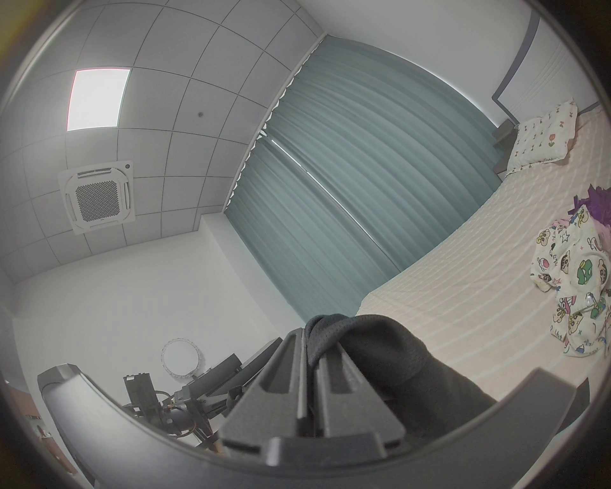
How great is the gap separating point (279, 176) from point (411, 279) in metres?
1.892

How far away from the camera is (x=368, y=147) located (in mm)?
1426

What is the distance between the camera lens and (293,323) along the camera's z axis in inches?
92.36

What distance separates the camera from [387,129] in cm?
127.7

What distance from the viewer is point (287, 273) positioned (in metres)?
2.395

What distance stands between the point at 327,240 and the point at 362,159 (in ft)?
3.149

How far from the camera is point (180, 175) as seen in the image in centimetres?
177.2

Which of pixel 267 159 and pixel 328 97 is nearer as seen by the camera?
pixel 328 97

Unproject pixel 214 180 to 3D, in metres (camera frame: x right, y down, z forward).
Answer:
(-1.398, -1.007, 2.268)

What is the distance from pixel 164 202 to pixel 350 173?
2.491m

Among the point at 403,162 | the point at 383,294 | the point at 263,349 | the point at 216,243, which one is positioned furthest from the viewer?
the point at 216,243

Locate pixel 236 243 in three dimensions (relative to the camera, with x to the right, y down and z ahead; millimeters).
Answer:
(-1172, -33, 2706)

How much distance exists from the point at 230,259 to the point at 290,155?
176.1 centimetres

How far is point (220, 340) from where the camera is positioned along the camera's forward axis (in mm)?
1899

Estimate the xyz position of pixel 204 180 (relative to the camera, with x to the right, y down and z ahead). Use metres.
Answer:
(-1.493, -0.964, 2.123)

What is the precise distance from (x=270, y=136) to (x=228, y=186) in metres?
1.126

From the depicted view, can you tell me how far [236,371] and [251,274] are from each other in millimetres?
1390

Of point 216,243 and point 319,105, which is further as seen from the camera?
point 216,243

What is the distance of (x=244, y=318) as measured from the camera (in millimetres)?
2306

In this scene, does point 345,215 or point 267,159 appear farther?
point 267,159

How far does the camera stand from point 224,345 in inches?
74.47

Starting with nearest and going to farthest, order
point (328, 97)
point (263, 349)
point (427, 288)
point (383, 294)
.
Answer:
point (427, 288)
point (383, 294)
point (328, 97)
point (263, 349)

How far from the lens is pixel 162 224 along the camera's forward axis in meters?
2.100
